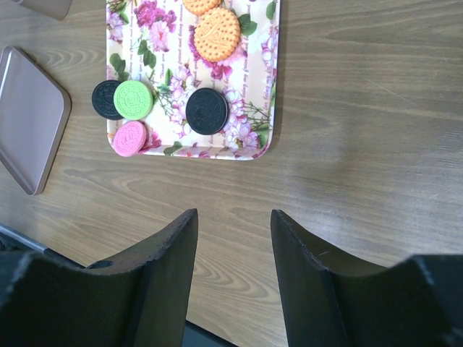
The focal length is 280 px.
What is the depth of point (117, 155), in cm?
36.5
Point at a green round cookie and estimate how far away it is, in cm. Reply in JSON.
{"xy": [132, 95], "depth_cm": 31.7}
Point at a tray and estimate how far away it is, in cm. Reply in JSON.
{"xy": [150, 50], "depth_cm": 31.9}
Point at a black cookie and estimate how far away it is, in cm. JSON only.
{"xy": [207, 111], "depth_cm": 27.7}
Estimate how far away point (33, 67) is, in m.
0.424
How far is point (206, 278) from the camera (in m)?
0.315
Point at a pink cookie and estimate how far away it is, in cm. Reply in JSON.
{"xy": [131, 135], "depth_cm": 32.6}
